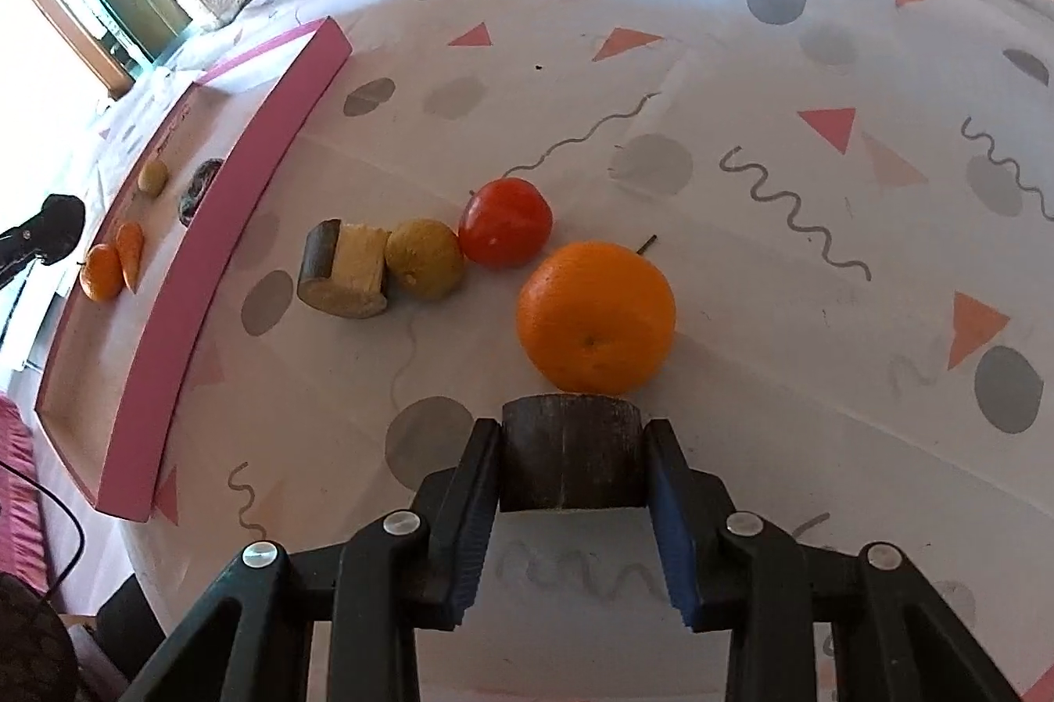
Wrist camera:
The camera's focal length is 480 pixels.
[request] Quick check: is the red tomato at pixel [504, 222] less than 2.8 inches wide? (yes/no)
[reply] Yes
[request] How should the yellow-brown fruit at pixel [426, 259] be displaced, using the camera's left/right, up/down and forward/back directions, so that it sits where the red tomato at pixel [504, 222] is? (in inches)
[reply] Right: 1.0 inches / up: 0.4 inches / back: 0.0 inches
